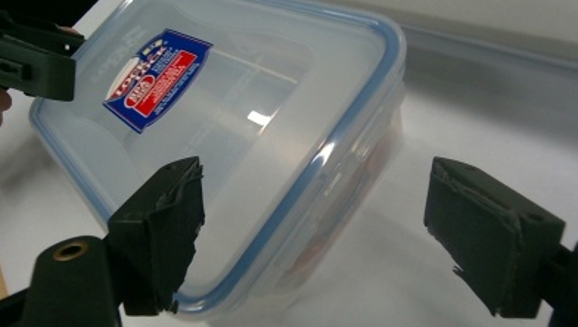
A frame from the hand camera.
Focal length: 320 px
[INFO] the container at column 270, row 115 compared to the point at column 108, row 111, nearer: the container at column 270, row 115
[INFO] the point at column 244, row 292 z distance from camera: 0.10 m
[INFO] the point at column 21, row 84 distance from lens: 0.16 m
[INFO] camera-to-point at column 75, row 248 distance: 0.06 m
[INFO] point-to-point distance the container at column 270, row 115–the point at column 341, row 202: 0.07 m
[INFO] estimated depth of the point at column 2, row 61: 0.16 m
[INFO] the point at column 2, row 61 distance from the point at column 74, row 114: 0.04 m
